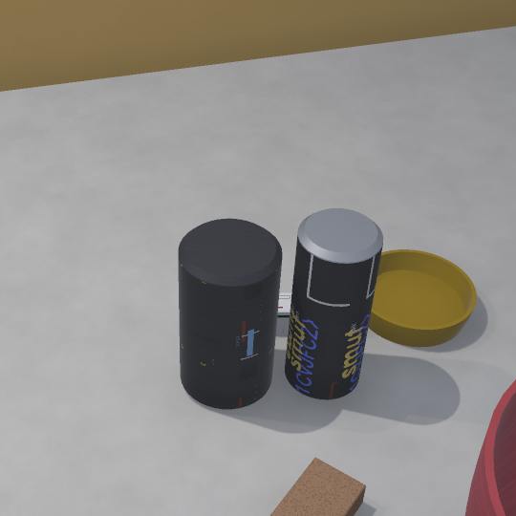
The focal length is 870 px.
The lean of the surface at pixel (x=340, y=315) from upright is 0°.
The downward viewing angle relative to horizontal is 40°.
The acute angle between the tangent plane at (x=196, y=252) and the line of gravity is 90°.
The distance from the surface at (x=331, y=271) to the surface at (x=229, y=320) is 7.0 centimeters.
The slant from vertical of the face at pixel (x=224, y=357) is 0°.
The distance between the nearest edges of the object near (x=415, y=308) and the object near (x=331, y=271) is 3.2 centimeters.
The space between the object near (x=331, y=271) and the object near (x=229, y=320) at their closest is 0.9 centimeters.
